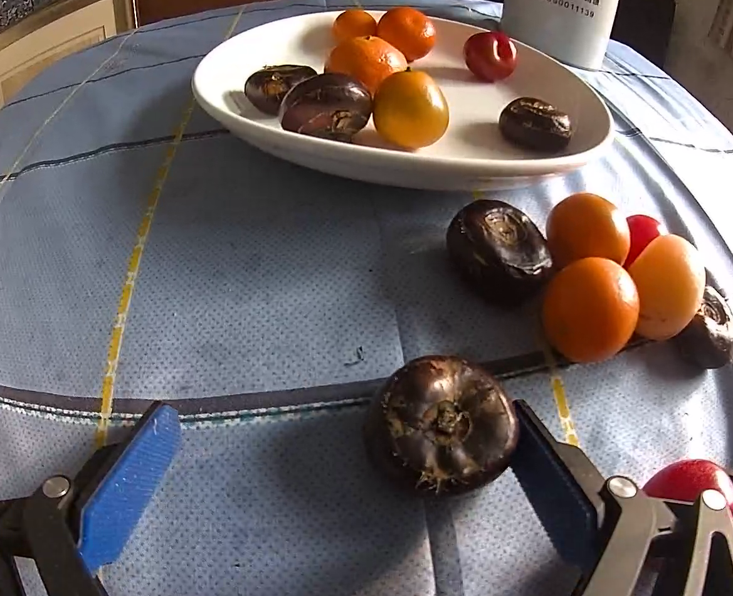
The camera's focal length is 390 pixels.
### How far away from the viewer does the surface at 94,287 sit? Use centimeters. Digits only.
13.6

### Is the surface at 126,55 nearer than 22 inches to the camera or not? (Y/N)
Y

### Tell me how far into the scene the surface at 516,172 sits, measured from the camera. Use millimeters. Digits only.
132

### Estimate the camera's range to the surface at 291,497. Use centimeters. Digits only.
9.9

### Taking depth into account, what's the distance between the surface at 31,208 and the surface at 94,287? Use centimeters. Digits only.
10.4

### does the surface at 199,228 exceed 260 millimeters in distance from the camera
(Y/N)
N

